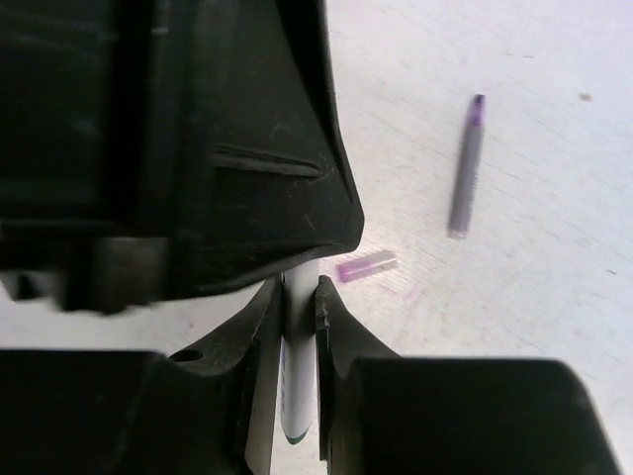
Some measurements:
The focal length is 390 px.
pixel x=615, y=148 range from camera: 30.1 centimetres
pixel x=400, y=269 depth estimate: 27.3 centimetres
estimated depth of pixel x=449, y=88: 28.1 centimetres
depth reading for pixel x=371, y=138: 27.1 centimetres
